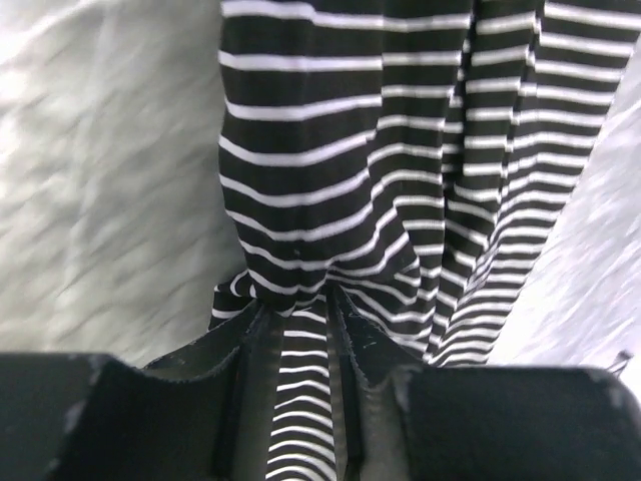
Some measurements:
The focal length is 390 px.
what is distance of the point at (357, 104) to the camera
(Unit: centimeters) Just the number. 11.7
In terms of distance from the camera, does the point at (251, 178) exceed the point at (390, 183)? No.
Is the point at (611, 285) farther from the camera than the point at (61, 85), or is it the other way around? point at (611, 285)
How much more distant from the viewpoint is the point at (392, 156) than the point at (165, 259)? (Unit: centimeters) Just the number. 2.1
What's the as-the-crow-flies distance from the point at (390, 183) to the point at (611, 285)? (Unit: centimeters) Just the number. 29.3
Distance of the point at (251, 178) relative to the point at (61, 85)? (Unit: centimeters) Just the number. 5.0
